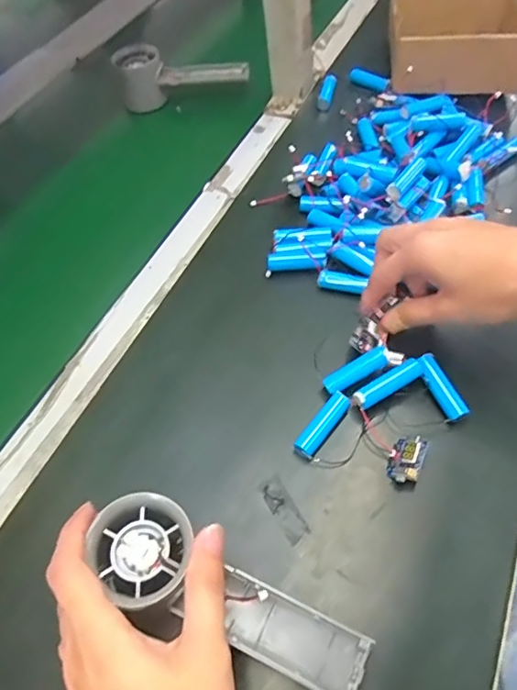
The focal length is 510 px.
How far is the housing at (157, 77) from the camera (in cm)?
61.3
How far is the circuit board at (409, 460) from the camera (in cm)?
33.6
